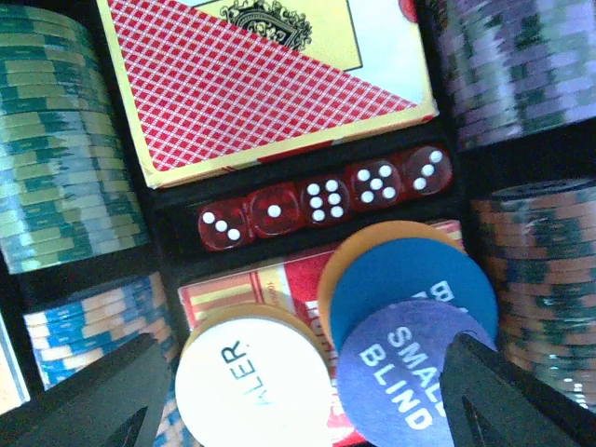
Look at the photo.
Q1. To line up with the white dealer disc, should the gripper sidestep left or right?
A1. left

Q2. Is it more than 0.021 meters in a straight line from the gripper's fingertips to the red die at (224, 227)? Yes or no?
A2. yes

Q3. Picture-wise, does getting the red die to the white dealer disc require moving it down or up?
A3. down

